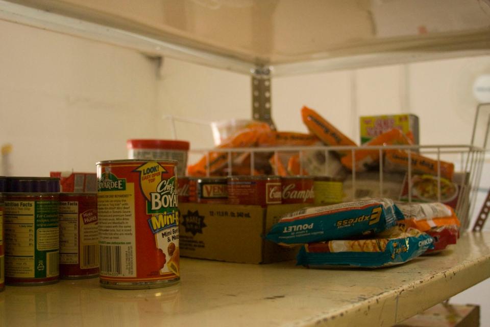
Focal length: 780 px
Prompt: what's the real distance the green label can at 32,231 to pixel 121,238
Response: ~94 millimeters

Prompt: Which is the more distant of the orange snack package at 231,142 and the green label can at 32,231?
Response: Probably the orange snack package.

Prompt: Find the distance between the orange snack package at 231,142 and the red can lid at 157,144.
Response: Approximately 163 millimeters.

Prompt: how far pixel 405,223 from pixel 407,167
Response: That's roughly 217 millimeters.

Prompt: Find the distance between the red can lid at 157,144 and the camera.
Response: That's 1069 millimeters.

Prompt: Is pixel 167,202 farther from the camera than pixel 405,223?
Response: No

Prompt: Of pixel 121,238 and pixel 407,167, which has the smaller depth?
Response: Pixel 121,238 sits closer.

